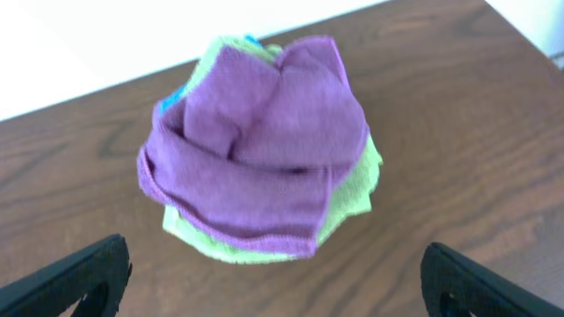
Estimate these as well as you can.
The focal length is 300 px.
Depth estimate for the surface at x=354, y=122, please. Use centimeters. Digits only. 23.0
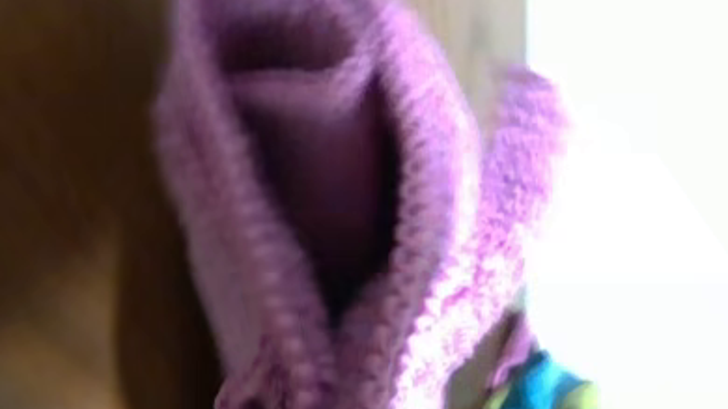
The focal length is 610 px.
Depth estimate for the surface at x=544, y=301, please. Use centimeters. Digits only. 76.8
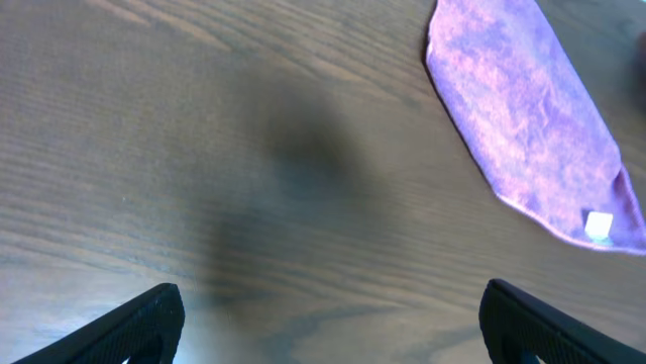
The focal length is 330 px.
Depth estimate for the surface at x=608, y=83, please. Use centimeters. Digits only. 44.0
